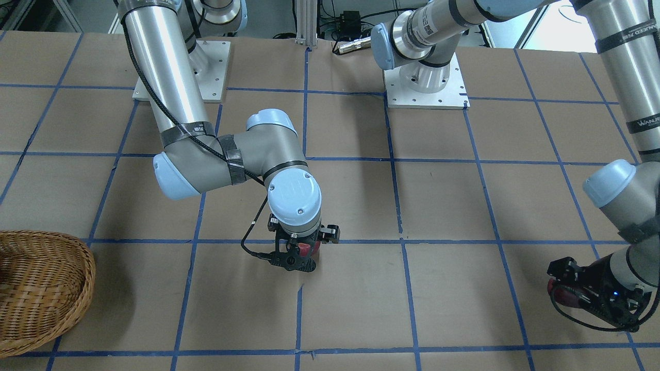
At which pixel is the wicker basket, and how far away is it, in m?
(48, 279), 0.762 m
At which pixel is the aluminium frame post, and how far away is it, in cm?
(306, 11), 109.2 cm
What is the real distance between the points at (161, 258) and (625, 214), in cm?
88.1
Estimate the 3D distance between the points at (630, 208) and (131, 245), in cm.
95.7
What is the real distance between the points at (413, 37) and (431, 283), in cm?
56.6
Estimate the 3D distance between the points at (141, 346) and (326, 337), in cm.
37.4
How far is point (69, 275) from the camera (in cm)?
77.4
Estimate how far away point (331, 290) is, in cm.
79.9
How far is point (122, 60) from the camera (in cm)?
112.2
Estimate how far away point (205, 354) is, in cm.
72.2
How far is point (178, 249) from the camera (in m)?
0.83
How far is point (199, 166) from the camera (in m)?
0.53
